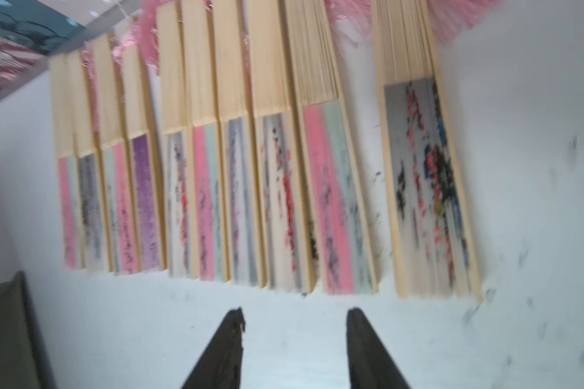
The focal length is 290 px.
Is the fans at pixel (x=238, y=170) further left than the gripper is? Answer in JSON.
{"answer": true}
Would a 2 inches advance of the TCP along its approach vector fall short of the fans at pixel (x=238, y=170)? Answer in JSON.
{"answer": true}
